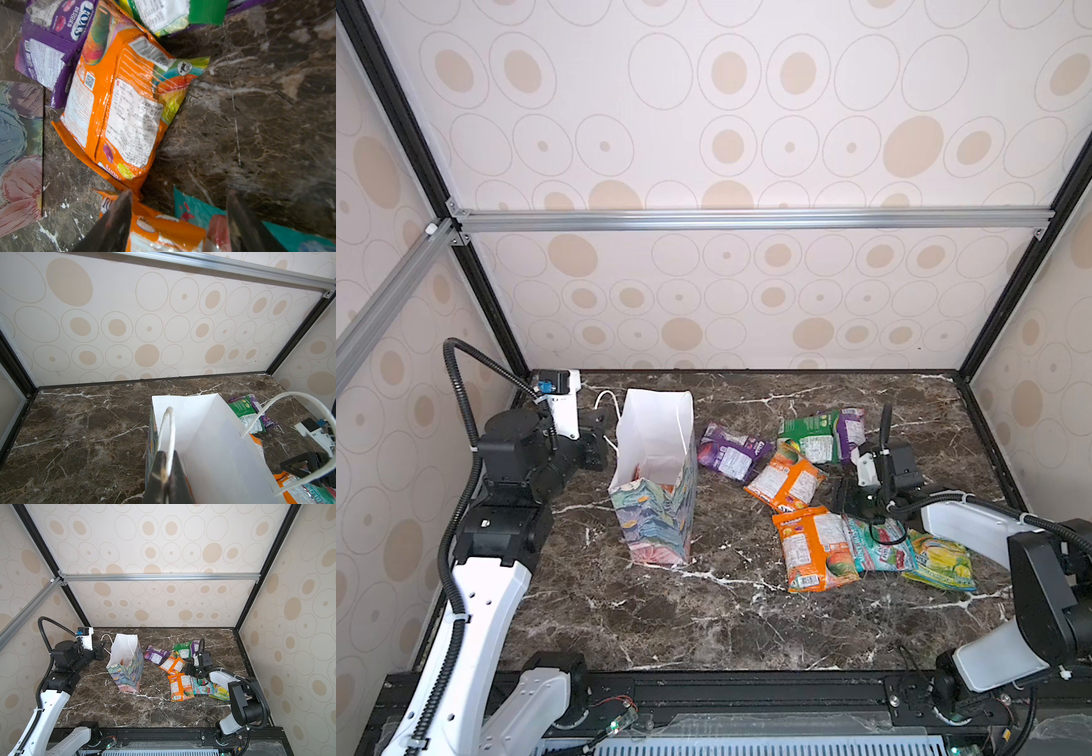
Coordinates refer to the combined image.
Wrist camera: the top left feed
### Which way must you shift to be aligned with the purple packet at [54, 42]: left or right?
I'm going with left.

### How big a vertical shift, in the gripper's own frame, aims the gripper at the purple packet at [54, 42], in cm?
It's 6.9 cm up.

### How far in the gripper's pointing direction does the orange packet at [118, 106] lie beyond the fingertips, in cm?
Roughly 5.4 cm.

### Robot, how far up or down in your own frame do you need to shift to line up with the orange packet at [118, 106], in cm?
Target offset 3.2 cm up.

### Left or right of the gripper: the orange packet at [118, 106]?
The orange packet at [118, 106]? left.

